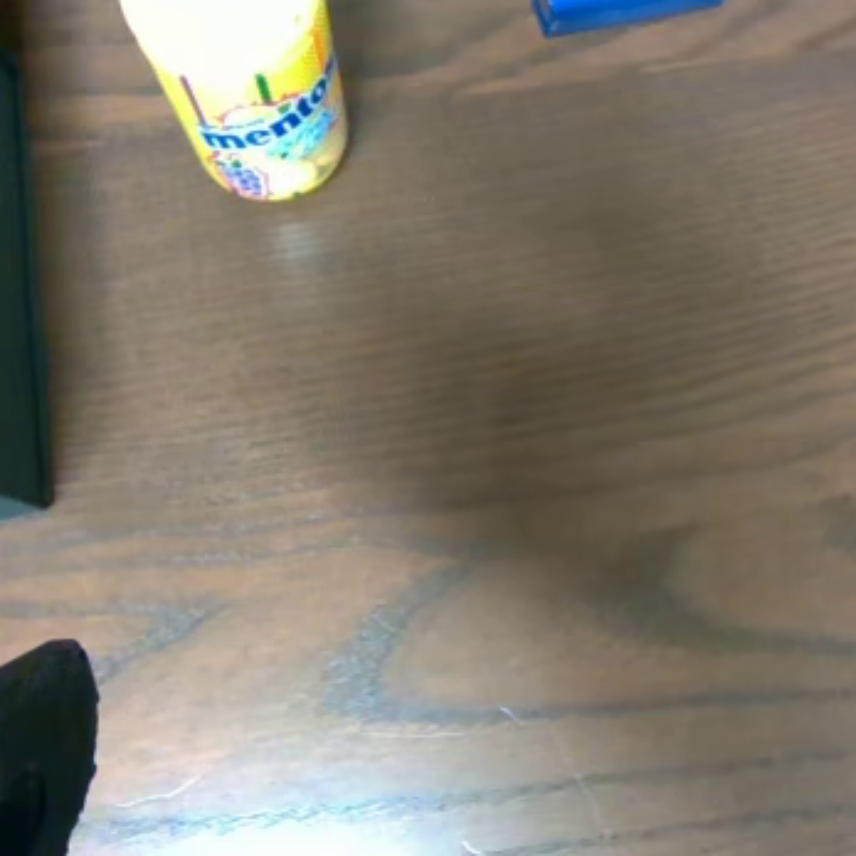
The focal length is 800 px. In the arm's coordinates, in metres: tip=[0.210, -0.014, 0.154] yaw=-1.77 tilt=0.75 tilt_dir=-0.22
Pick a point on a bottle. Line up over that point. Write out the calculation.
Bottle: at (230, 30)
Spot straight below the gripper: (463, 685)
Error right in the picture ≈ -0.067 m
Error up in the picture ≈ 0.169 m
Picture right, in the arm's axes = (cos(yaw), sin(yaw)) = (cos(-1.77), sin(-1.77)) = (-0.198, -0.980)
Picture up, in the arm's axes = (-sin(yaw), cos(yaw)) = (0.980, -0.198)
Move = error right × picture right + error up × picture up = -0.067 × (-0.198, -0.980) + 0.169 × (0.980, -0.198) = (0.179, 0.032) m
Goal = tip + move = (0.210, -0.014) + (0.179, 0.032) = (0.389, 0.018) m
Length of the move = √(0.179² + 0.032²) = 0.182 m
Already lined up (within 0.02 m)? 0.182 ≥ 0.02, so no
